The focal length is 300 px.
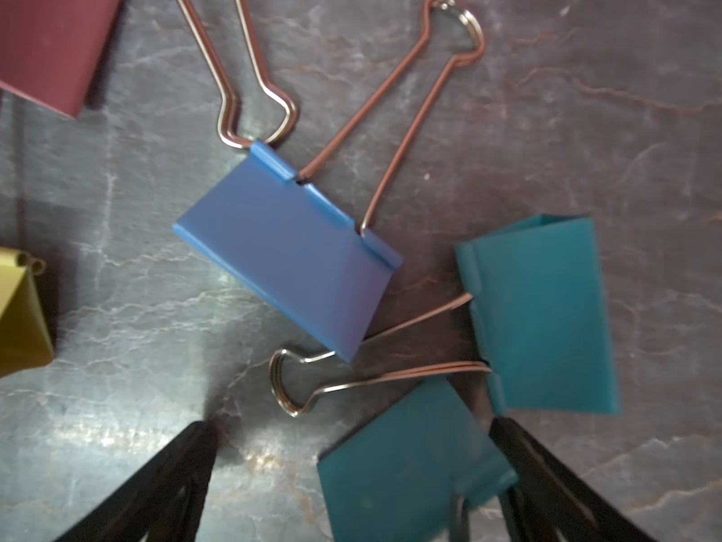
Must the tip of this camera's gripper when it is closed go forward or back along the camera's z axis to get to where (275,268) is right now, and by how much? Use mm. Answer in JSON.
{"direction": "back", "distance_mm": 22}

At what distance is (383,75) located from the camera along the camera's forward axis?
0.295ft

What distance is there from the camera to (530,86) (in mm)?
95

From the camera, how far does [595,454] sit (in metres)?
0.11

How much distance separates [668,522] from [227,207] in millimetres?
187

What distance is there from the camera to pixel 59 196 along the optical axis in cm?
8.4

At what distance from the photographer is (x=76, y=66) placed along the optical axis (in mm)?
73

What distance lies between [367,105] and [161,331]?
8.9 centimetres

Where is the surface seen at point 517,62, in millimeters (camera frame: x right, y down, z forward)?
(47, -59, 94)

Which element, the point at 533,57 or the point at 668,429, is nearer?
the point at 533,57

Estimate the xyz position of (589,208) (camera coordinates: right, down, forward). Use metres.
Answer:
(0.074, -0.019, 0.102)

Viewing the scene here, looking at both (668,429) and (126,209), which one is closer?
(126,209)

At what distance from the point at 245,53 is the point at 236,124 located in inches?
0.73

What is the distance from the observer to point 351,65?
0.290 ft

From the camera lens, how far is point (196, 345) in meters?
0.09

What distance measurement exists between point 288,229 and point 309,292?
0.02 metres

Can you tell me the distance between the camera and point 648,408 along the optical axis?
11.4 centimetres

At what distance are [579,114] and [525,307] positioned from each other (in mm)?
61

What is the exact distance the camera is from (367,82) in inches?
3.53

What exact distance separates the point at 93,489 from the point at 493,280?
0.14 m

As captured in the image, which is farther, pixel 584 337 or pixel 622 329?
pixel 622 329

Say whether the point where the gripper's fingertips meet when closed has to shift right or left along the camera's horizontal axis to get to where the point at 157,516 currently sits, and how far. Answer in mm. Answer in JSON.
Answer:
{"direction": "left", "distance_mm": 44}

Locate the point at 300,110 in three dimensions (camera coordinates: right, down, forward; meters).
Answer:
(-0.018, -0.044, 0.089)

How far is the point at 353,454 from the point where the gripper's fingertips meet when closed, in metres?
0.004

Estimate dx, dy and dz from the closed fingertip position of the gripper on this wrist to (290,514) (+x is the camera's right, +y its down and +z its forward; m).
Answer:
(-0.020, 0.028, 0.008)
